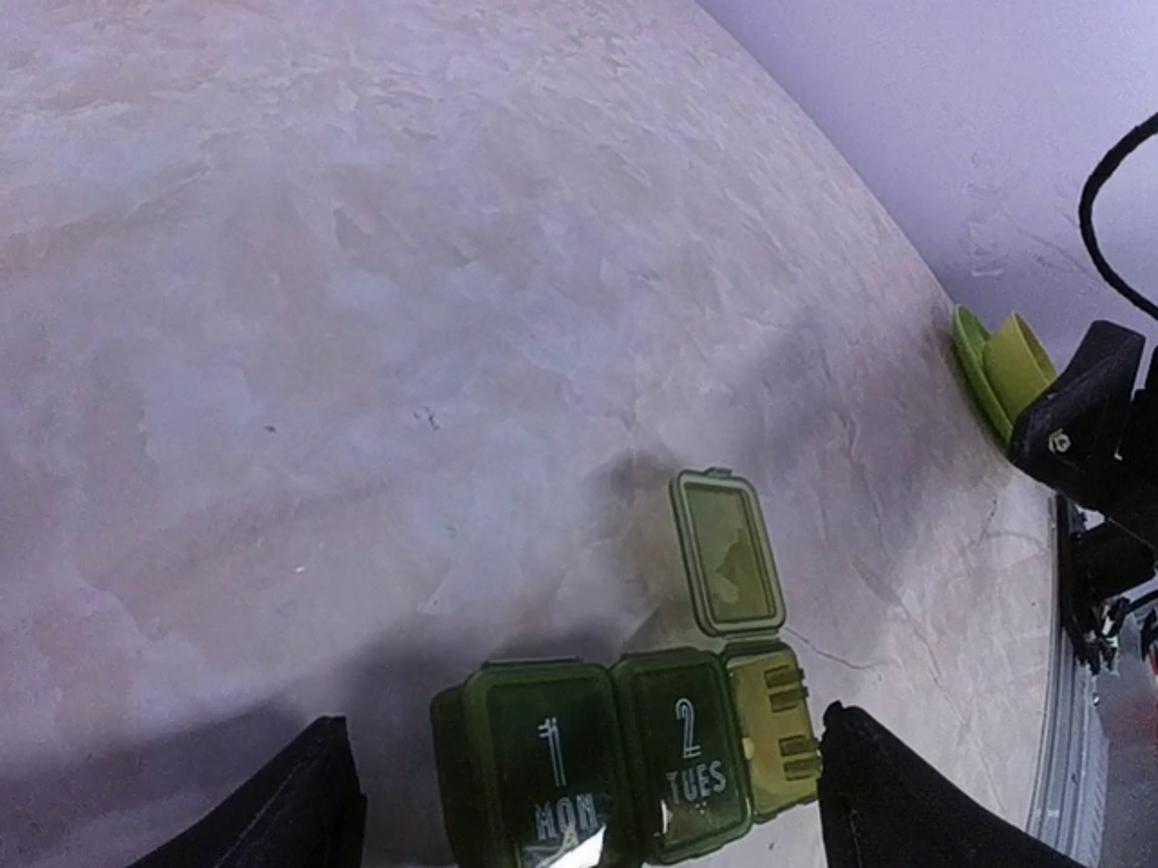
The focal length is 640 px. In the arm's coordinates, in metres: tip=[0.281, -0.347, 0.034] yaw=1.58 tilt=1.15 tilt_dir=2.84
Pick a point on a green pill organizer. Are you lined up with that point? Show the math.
Green pill organizer: pixel (576, 764)
Going straight down, the gripper lands at: (579, 752)
Offset right in the picture ≈ -0.001 m
Offset up in the picture ≈ -0.002 m
Picture right, in the arm's axes = (cos(yaw), sin(yaw)) = (cos(1.58), sin(1.58)) = (-0.009, 1.000)
Picture up, in the arm's axes = (-sin(yaw), cos(yaw)) = (-1.000, -0.009)
Move = offset right × picture right + offset up × picture up = -0.001 × (-0.009, 1.000) + (-0.002) × (-1.000, -0.009) = (0.002, -0.001) m
New position = tip + move = (0.281, -0.347) + (0.002, -0.001) = (0.283, -0.348) m
Length of the move = √(0.002² + (-0.001)²) = 0.002 m
Lined up (within 0.02 m)? 0.002 < 0.02, so yes
